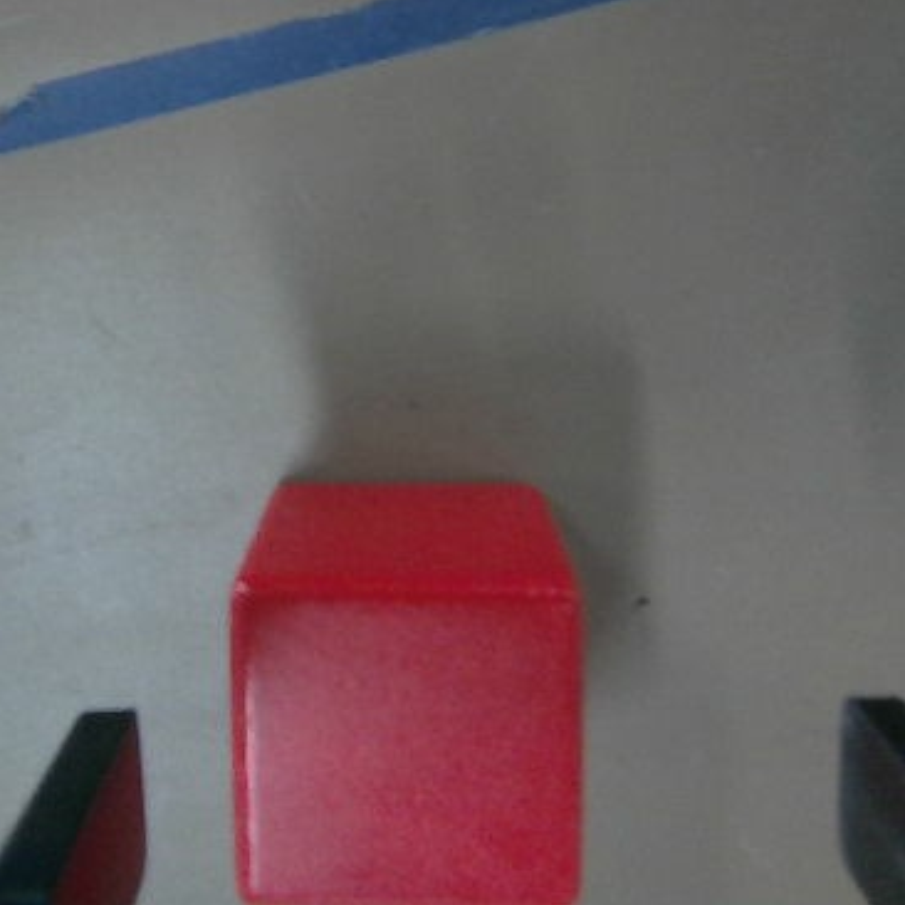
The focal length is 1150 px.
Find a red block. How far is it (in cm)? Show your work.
Location: (406, 616)
Opposite edges: (233, 696), (579, 696)
Span in the image = 579 - 233 = 346 px
Actual span: about 4.9 cm
Depth = focal length * actual span / span in the image = 1150 * 4.9 / 346 = 16.3 cm
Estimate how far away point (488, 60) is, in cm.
19.5
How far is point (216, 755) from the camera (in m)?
0.21
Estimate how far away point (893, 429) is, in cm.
20.3
